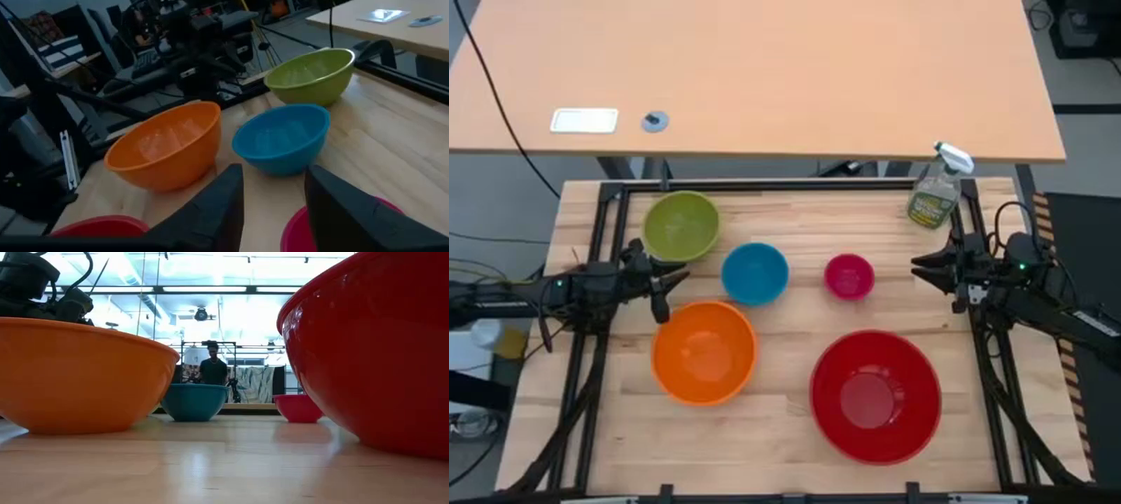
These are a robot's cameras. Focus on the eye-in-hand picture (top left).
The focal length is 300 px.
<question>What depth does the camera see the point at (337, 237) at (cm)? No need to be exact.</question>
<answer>8 cm.</answer>
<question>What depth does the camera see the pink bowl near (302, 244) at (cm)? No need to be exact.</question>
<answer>29 cm.</answer>
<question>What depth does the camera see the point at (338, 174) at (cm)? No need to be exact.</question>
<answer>40 cm.</answer>
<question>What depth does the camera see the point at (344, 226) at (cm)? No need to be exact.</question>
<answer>7 cm.</answer>
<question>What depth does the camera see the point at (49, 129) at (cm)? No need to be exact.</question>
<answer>75 cm.</answer>
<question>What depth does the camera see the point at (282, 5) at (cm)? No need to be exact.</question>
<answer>500 cm.</answer>
